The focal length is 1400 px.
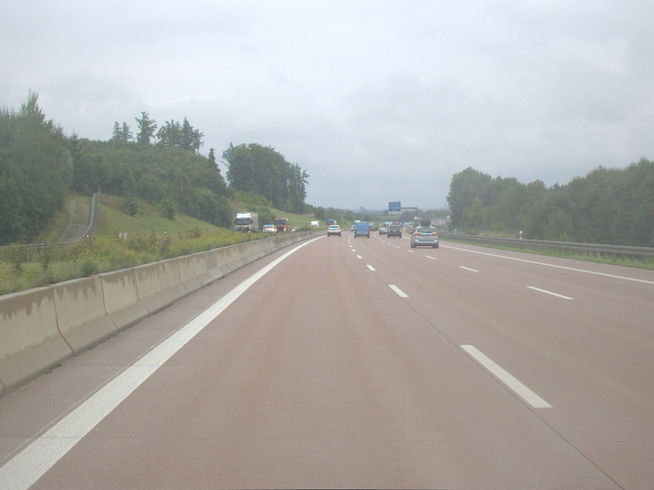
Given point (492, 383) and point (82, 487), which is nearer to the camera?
point (82, 487)

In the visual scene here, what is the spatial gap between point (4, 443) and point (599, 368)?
25.1ft

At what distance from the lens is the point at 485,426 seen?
1066 centimetres

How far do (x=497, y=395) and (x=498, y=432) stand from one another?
2212 mm

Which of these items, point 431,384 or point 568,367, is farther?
point 568,367

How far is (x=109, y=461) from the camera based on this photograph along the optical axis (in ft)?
29.5

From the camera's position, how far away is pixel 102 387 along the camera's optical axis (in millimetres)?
12830

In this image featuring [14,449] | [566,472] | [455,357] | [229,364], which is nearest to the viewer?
[566,472]

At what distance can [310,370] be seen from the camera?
14636 mm

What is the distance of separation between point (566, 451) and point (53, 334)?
22.3ft

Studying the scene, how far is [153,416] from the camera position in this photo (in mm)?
10833

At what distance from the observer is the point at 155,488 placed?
26.6 ft

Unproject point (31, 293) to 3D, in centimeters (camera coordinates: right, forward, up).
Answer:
(-304, 1443, -50)

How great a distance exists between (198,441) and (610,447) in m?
2.85

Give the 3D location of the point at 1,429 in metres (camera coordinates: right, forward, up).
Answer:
(-2.40, 10.34, -1.35)

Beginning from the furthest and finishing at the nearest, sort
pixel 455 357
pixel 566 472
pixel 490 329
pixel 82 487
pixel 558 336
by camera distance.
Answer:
pixel 490 329
pixel 558 336
pixel 455 357
pixel 566 472
pixel 82 487

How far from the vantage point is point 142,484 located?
325 inches

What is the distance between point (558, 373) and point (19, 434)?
645 cm

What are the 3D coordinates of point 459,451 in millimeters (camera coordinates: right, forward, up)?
(899, 9500, -1393)

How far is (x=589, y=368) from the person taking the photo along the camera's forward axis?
49.9 feet

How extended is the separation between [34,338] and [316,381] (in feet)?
9.29

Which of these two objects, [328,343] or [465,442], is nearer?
[465,442]

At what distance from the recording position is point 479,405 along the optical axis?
1193cm
